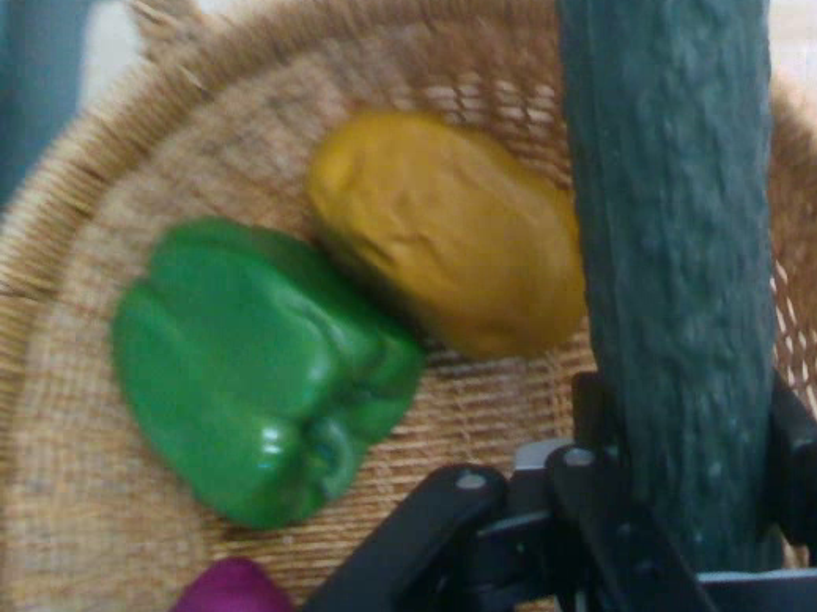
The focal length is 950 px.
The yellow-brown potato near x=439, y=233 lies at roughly 25.6 cm from the camera.
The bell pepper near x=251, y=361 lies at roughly 24.9 cm from the camera.
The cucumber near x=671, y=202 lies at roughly 13.7 cm from the camera.
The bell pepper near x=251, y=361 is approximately 8.1 cm in width.
